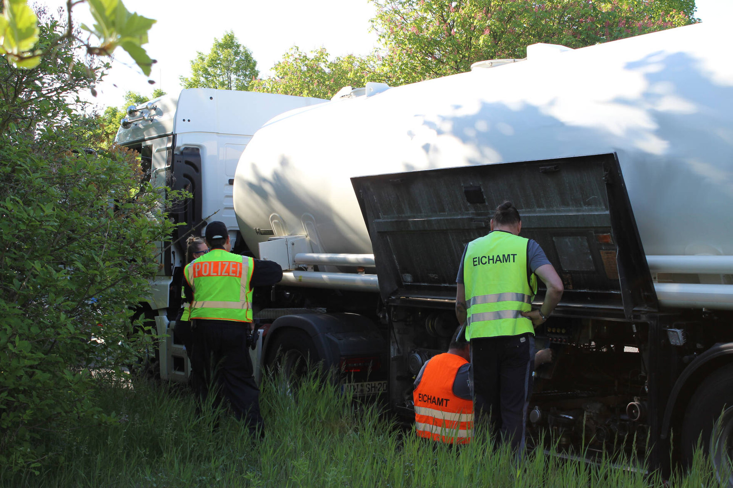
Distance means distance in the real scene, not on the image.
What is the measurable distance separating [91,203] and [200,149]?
407cm

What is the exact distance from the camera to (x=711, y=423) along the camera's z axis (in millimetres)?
3338

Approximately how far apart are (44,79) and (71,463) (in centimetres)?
212

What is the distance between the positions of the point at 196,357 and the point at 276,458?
54.2 inches

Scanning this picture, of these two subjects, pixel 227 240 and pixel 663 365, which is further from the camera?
pixel 227 240

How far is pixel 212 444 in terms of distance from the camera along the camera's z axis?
4.20 meters

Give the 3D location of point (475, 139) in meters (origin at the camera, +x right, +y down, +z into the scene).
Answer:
(0.70, -0.67, 4.53)

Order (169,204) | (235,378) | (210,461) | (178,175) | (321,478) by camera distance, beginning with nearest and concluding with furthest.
(321,478), (210,461), (235,378), (169,204), (178,175)

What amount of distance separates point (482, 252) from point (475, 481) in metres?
1.35

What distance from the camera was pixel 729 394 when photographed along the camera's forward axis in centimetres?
326

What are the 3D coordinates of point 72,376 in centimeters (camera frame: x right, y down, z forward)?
(-143, 64, 341)

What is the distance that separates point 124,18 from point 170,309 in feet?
22.7

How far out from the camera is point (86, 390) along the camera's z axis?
11.7ft

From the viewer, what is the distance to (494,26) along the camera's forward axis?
557 inches

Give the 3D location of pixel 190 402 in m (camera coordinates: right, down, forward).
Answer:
(-1.23, 1.12, 4.93)

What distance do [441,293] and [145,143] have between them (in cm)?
488

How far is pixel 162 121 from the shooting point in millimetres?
8016

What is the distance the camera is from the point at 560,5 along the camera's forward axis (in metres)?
14.4

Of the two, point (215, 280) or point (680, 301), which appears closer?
point (680, 301)

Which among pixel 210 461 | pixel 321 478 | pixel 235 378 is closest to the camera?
pixel 321 478

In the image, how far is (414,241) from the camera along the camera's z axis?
498 centimetres

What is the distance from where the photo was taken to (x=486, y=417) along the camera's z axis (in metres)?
3.98
